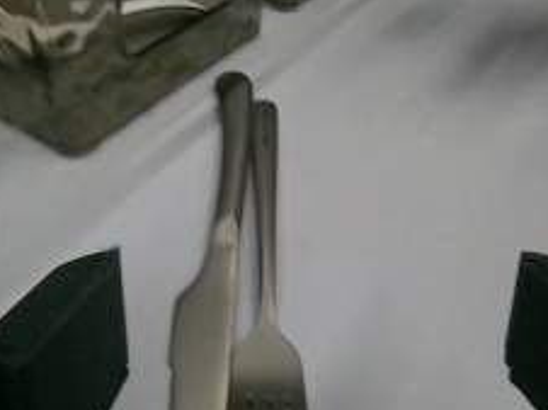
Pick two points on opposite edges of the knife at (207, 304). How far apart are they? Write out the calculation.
Physical size ≈ 2.0 cm
Endpoints: (177, 302), (235, 307)
Apparent size = √((235 − 177)² + (307 − 302)²) = 58 px
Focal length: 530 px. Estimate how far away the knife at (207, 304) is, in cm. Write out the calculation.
Depth = focal length × physical size ÷ apparent size = 530 × 2.0 ÷ 58 = 18.3 cm
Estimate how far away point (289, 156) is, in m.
0.243
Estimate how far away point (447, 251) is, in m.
0.214
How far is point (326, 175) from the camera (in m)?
0.236
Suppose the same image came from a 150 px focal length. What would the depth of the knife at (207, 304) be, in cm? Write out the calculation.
Depth = focal length × physical size ÷ apparent size = 150 × 2.0 ÷ 58 = 5.2 cm
